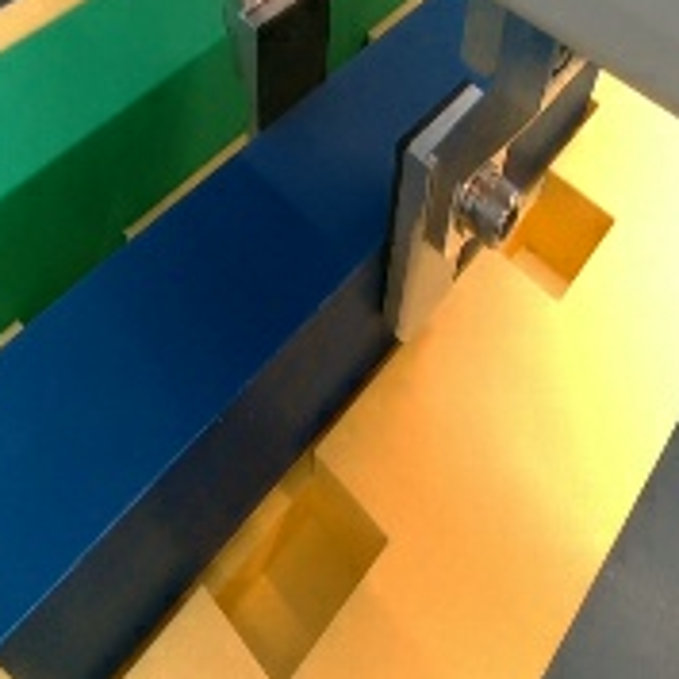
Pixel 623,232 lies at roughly 17.4 cm from the camera.
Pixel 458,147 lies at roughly 10.6 cm from the camera.
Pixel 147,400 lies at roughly 10.0 cm from the camera.
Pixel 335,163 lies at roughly 13.4 cm from the camera.
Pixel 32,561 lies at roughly 8.5 cm from the camera.
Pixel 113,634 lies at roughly 10.5 cm from the camera.
